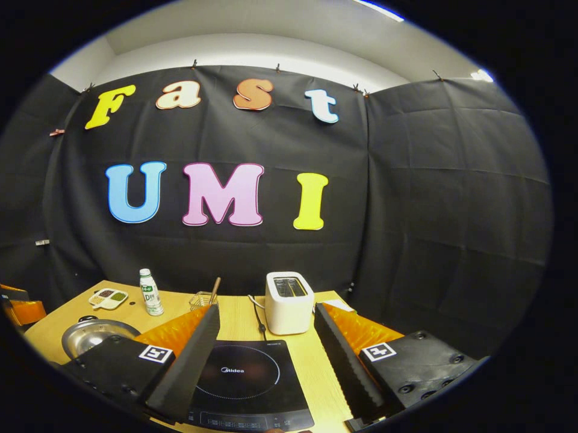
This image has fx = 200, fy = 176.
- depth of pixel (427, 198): 73.9 centimeters
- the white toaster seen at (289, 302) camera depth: 46.7 centimeters
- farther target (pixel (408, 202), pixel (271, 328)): pixel (408, 202)
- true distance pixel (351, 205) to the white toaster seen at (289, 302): 73.2 centimeters
